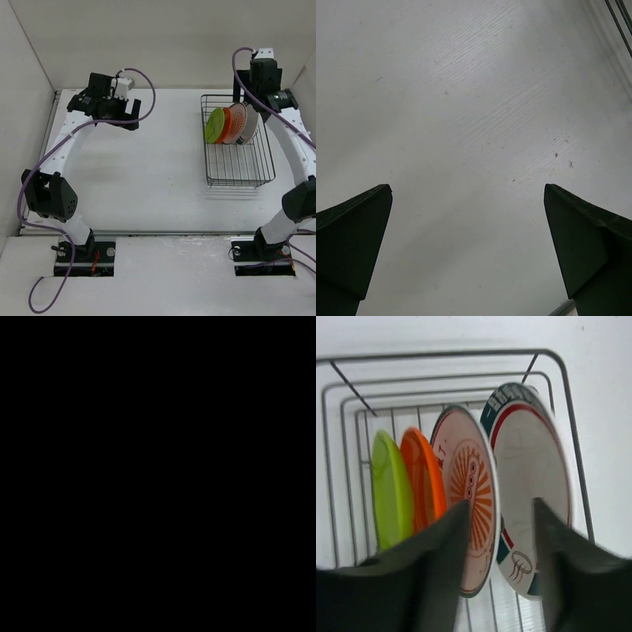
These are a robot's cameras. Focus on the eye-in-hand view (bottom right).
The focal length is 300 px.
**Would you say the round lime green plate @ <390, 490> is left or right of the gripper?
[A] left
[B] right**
A

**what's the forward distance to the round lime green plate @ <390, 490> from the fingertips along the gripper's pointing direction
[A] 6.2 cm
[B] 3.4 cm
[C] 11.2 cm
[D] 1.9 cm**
A

